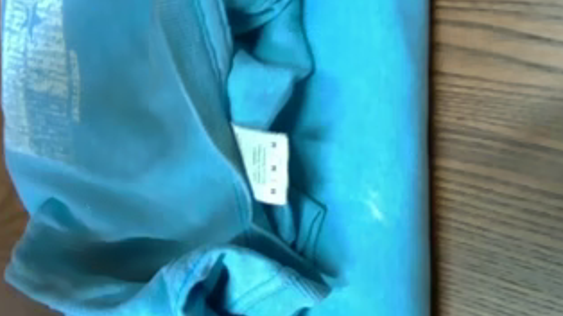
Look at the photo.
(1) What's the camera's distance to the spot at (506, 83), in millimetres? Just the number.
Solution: 205
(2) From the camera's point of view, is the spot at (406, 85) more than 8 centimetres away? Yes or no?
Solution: yes
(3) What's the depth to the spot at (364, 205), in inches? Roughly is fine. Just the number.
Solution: 9
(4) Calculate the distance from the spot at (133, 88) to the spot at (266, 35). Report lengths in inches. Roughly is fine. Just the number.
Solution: 3
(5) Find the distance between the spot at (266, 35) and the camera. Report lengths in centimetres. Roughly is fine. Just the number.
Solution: 23
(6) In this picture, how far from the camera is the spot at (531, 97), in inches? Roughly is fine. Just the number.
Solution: 8
